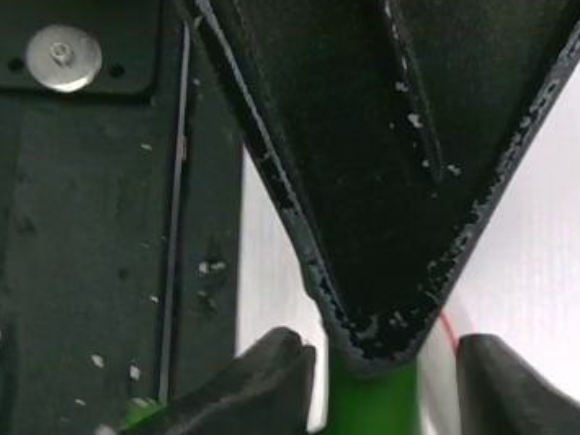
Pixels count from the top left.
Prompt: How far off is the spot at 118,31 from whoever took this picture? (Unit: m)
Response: 0.324

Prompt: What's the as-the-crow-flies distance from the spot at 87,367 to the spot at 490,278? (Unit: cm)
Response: 17.0

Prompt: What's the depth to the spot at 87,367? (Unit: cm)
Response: 28.9

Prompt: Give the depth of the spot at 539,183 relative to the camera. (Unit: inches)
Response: 12.2

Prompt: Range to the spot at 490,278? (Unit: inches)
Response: 11.7

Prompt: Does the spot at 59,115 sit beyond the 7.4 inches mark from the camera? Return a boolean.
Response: true

